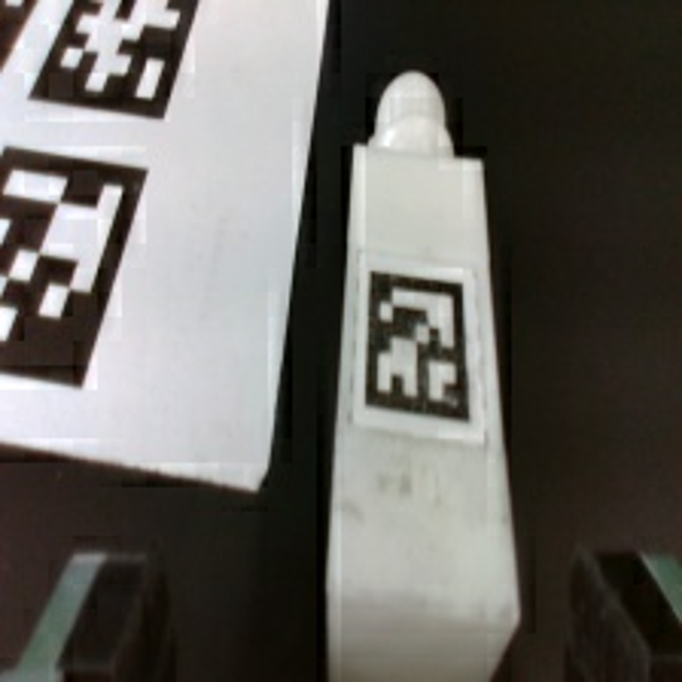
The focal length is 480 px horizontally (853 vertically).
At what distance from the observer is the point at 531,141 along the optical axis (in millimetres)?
166

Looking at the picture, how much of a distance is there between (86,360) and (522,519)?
11.3cm

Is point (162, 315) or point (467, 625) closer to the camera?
point (467, 625)

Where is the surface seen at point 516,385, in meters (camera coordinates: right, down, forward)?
(0.045, 0.007, 0.129)

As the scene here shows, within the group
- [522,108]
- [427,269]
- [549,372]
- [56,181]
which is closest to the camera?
[427,269]

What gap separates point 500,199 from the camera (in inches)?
6.10

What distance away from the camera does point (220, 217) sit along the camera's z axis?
0.148 m

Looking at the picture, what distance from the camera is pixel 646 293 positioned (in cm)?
14.2

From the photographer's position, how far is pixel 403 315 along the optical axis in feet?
0.320

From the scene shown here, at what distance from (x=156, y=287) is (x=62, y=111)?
0.061 m

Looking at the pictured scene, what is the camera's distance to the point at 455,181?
11.3cm

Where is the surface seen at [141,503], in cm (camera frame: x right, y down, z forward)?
(-4.8, 2.2, 11.3)

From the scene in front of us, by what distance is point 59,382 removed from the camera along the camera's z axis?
0.124m

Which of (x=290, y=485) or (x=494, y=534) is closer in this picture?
(x=494, y=534)

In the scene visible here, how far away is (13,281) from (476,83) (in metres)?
0.154

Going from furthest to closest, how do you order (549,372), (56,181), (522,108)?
(522,108)
(56,181)
(549,372)

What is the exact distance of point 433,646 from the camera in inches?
3.11

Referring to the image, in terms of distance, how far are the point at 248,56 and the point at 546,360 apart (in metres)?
0.119

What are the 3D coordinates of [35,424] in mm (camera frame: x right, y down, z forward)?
(-77, 12, 120)

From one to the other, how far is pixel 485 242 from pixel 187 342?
0.078m

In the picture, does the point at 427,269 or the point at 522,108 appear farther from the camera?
the point at 522,108

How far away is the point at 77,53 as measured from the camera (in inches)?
6.88
